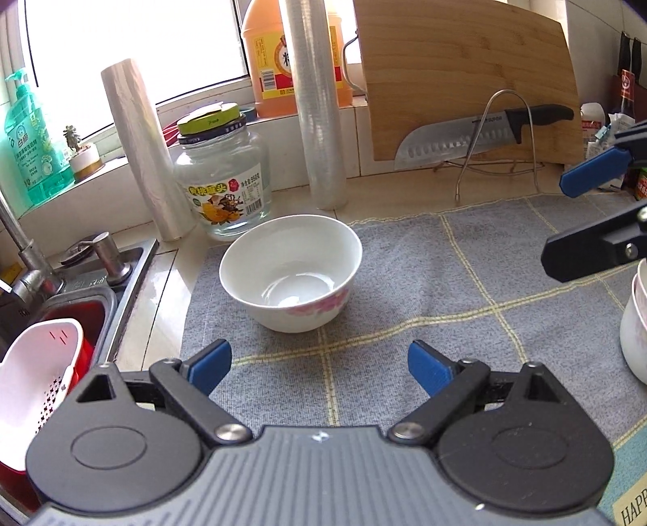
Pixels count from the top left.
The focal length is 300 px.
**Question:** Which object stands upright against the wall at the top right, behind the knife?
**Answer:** A wooden cutting board

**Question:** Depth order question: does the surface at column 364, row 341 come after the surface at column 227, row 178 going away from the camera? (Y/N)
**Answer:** N

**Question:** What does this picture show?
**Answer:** A robot gripper faces a kitchen counter by a window, with various household items around a sink and on a cloth.

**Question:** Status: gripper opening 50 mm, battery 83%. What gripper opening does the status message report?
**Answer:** The gripper opening is reported as 50 mm.

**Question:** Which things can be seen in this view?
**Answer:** Bowl, knife, cutting board, glass jar, plastic rolls, soap bottle, sink, colander, grey cloth, gripper

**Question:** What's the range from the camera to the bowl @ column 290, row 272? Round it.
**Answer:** around 0.27m

